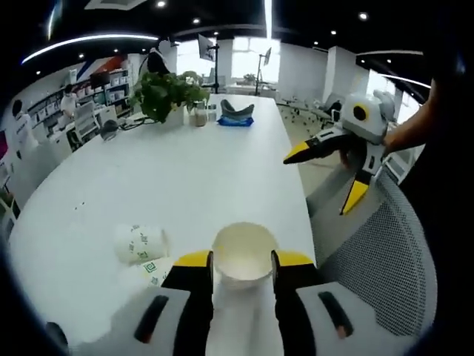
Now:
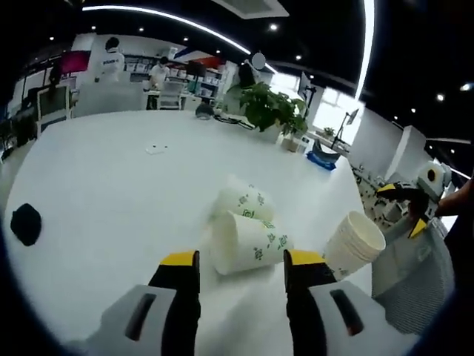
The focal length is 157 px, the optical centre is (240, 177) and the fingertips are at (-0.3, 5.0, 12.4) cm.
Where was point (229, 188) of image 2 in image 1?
[119, 240]
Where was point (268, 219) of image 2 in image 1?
[157, 255]
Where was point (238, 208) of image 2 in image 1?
[132, 255]
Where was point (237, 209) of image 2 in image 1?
[132, 255]
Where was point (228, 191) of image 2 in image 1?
[119, 243]
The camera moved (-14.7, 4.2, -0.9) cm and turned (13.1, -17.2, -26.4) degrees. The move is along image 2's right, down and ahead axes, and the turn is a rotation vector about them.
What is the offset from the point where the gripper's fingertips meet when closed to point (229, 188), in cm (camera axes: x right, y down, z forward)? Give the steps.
Match in image 1: (119, 240)
Lens distortion: too large to triangulate
Depth ≈ 21.1 cm
Right of the camera = (x - centre x) * depth / focal length = (229 - 240) * 21.1 / 157 = -1.5 cm
Down from the camera = (y - centre y) * depth / focal length = (188 - 177) * 21.1 / 157 = 1.5 cm
From the fingertips = (right, down, depth) - fingertips = (-1.5, 1.5, 21.1) - (-0.3, 5.0, 12.4) = (-1.2, -3.5, 8.7) cm
Between the fingers? no
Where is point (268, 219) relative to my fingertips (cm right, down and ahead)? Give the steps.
Match in image 1: (157, 255)
Lens distortion: too large to triangulate
Depth ≈ 21.9 cm
Right of the camera ≈ 4.1 cm
Down from the camera ≈ 6.0 cm
From the fingertips = (right, down, depth) - fingertips = (4.1, 6.0, 21.9) - (-0.3, 5.0, 12.4) = (4.4, 1.0, 9.5) cm
Between the fingers? no
